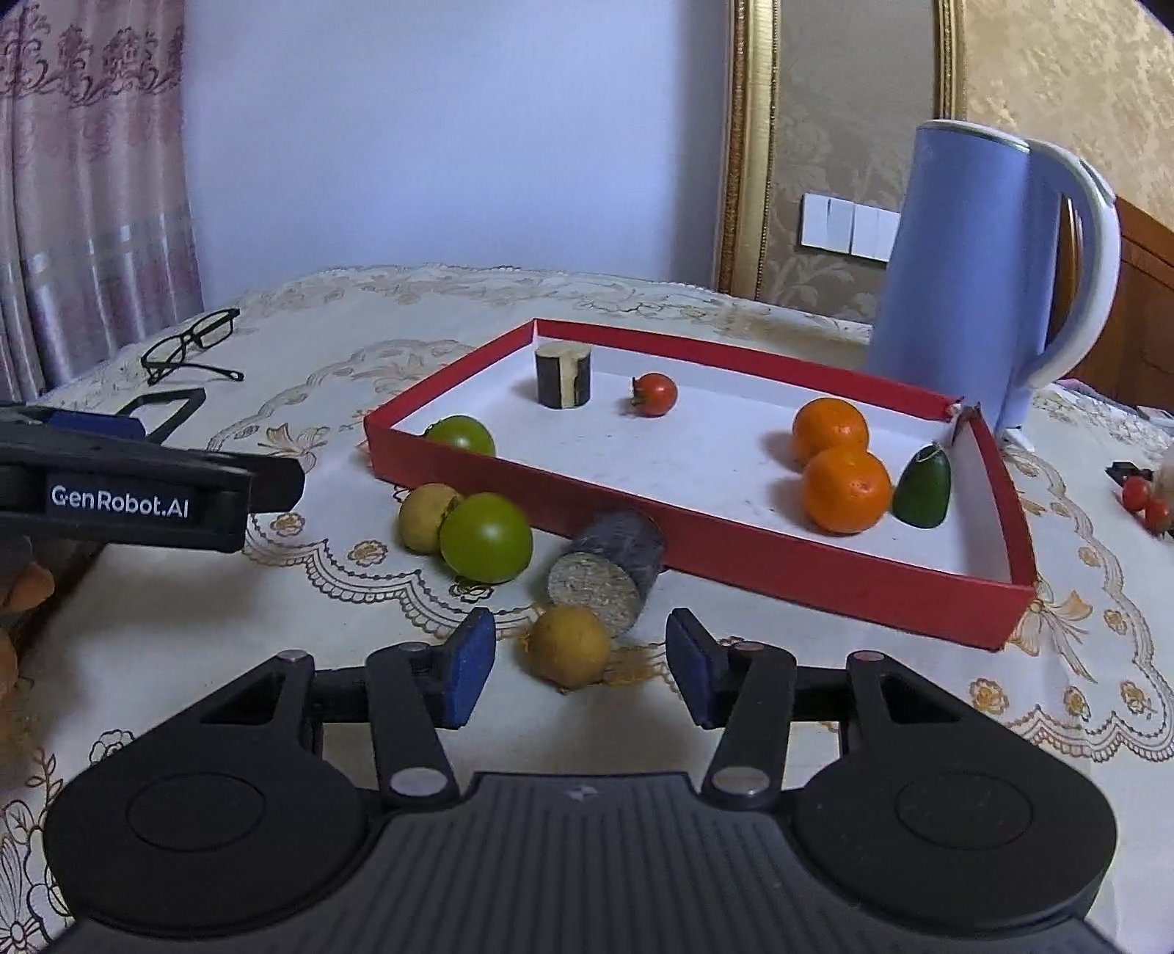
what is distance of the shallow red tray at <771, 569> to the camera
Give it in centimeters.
About 19.8 centimeters from the camera.
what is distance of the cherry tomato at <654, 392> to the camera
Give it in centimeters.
About 32.0 centimeters from the camera.
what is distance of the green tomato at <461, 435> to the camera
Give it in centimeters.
About 25.5 centimeters from the camera.
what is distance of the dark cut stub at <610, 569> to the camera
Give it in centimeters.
About 18.0 centimeters from the camera.
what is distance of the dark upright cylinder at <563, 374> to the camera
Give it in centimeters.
About 32.8 centimeters from the camera.
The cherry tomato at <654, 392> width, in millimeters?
Just about 27 millimeters.
